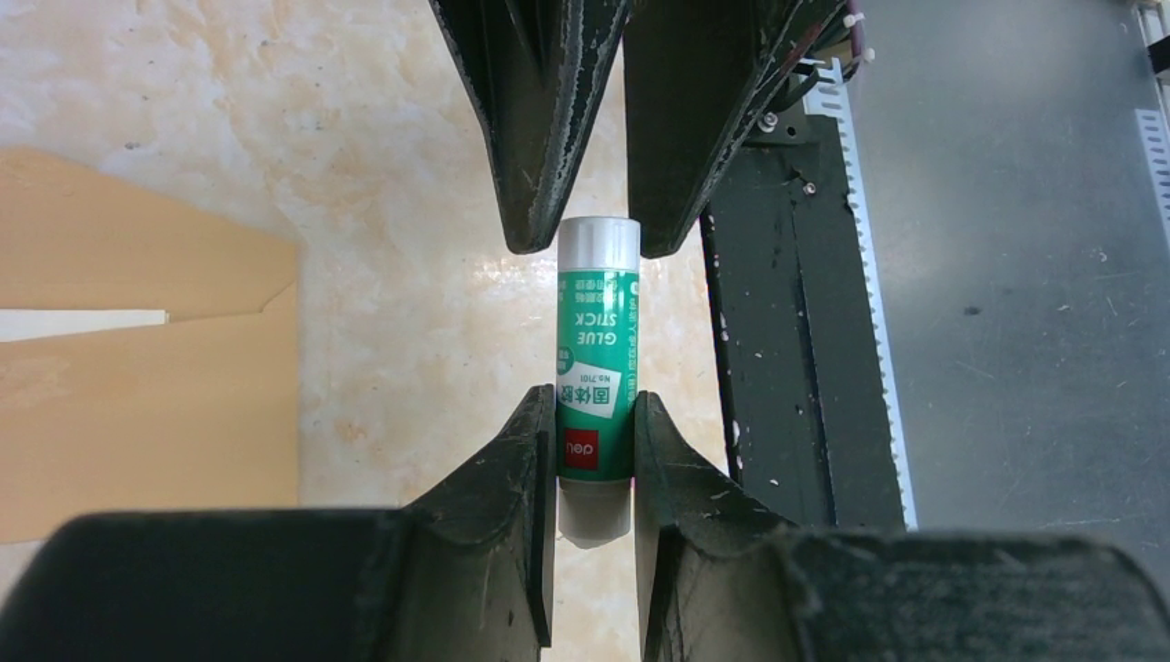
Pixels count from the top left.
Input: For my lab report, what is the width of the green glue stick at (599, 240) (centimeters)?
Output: around 1.8 centimeters
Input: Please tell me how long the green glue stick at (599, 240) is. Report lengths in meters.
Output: around 0.074 meters
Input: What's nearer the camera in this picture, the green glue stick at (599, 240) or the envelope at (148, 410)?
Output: the green glue stick
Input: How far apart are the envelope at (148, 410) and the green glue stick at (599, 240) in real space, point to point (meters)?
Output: around 0.245 meters
